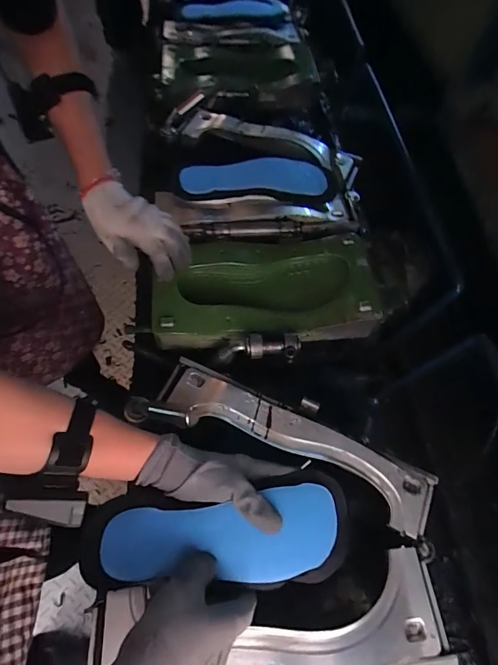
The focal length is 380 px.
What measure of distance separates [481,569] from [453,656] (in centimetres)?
109.2

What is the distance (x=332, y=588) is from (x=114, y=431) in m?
0.394

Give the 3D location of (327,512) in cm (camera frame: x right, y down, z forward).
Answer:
(9.0, 20.5, 43.4)

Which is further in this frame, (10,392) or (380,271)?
(380,271)

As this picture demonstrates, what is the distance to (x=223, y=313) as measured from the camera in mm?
565

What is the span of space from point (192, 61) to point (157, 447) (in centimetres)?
89.0

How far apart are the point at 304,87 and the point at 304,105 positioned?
7.3cm

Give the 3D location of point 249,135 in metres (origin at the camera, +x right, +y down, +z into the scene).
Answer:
(0.001, -0.393, 0.760)

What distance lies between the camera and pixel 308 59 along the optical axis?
84.6cm

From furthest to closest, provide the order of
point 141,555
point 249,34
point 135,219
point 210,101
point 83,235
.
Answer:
point 83,235
point 249,34
point 210,101
point 135,219
point 141,555

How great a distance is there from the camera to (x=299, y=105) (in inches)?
35.32

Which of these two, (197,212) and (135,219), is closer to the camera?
(135,219)

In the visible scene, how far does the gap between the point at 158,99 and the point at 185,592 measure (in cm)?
120.3

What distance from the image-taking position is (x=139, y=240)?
1.827ft

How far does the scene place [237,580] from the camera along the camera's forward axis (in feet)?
1.266

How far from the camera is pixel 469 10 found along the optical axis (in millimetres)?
1147

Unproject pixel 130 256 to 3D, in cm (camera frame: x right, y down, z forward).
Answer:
(-17.9, -11.5, 57.9)

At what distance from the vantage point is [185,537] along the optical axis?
406 millimetres

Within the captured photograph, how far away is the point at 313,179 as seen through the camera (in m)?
0.685

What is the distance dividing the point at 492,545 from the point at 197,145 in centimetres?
147.0

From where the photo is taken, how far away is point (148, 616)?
1.048 feet

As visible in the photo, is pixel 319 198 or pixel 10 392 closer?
pixel 10 392

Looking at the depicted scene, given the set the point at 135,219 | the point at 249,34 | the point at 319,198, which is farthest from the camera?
the point at 249,34
